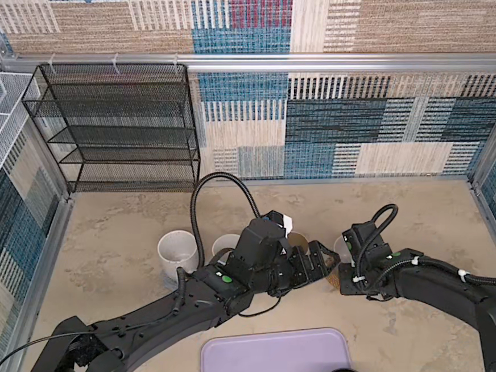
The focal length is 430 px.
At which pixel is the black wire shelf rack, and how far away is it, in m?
(107, 127), 1.115 m
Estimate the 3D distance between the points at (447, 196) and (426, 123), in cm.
21.5
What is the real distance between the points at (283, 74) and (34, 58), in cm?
55.3
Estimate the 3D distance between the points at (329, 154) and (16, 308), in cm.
88.5
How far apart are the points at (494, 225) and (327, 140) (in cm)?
51.4
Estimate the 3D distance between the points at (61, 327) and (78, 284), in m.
0.59
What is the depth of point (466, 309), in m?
0.56
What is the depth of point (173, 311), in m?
0.55
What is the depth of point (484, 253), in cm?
107.2
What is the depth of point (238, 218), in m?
1.15
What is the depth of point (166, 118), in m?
1.10
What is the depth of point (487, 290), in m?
0.54
